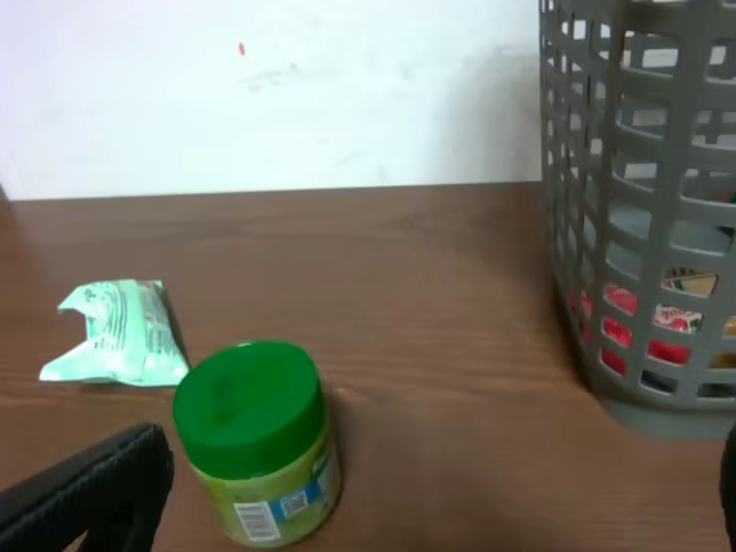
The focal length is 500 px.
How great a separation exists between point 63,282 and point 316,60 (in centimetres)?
34.7

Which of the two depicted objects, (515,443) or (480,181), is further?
(480,181)

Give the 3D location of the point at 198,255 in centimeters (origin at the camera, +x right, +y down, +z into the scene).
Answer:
(-17.3, -2.1, 52.6)

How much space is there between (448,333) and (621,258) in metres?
0.162

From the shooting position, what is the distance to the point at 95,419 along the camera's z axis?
34.6cm

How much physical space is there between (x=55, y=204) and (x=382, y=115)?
1.443 ft

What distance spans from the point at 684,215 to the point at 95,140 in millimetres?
660

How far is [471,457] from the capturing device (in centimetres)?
28.7

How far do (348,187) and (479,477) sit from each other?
441 mm

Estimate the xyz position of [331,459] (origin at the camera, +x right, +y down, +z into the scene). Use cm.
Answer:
(-1.8, 9.2, 25.2)

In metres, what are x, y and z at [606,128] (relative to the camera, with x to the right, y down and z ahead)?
(0.102, -0.063, 0.204)

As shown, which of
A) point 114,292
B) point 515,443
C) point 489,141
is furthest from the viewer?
point 489,141

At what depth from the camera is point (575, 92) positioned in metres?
0.244

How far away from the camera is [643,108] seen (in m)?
0.197

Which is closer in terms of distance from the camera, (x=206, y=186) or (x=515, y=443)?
(x=515, y=443)

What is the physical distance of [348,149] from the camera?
0.617m

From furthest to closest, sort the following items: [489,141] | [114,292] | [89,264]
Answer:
1. [489,141]
2. [89,264]
3. [114,292]

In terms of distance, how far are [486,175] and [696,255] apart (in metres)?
0.433

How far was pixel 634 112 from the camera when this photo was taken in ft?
0.658

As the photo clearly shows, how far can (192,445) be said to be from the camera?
0.217 m

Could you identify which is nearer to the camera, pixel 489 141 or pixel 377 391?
pixel 377 391

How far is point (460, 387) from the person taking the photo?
1.100 feet

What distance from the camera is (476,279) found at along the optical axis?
1.447ft
